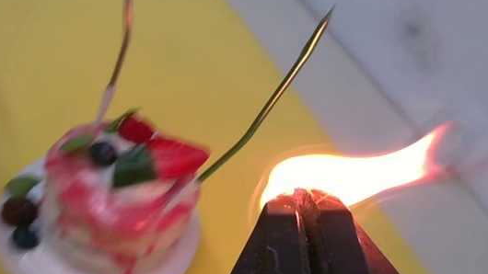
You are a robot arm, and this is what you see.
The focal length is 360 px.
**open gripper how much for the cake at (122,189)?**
3.3 in

